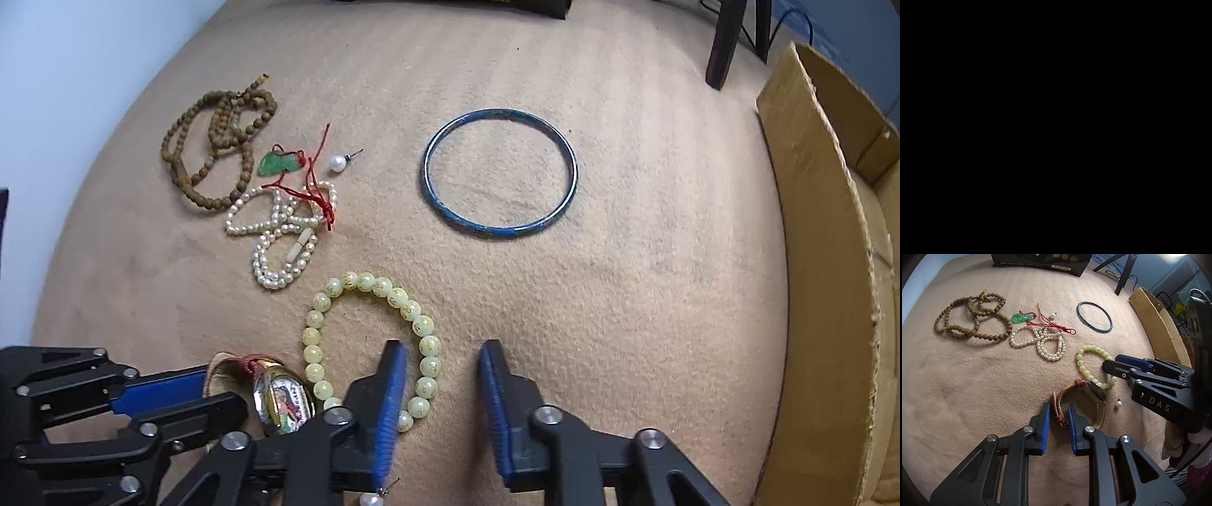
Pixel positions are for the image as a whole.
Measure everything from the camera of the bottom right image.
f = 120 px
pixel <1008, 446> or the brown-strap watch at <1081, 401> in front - pixel <1008, 446>
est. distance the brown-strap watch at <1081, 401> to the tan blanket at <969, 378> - 133mm
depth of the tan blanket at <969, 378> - 108mm
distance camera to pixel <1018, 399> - 119mm
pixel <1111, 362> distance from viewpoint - 138mm
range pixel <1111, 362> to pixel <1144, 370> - 47mm
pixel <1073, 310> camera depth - 173mm
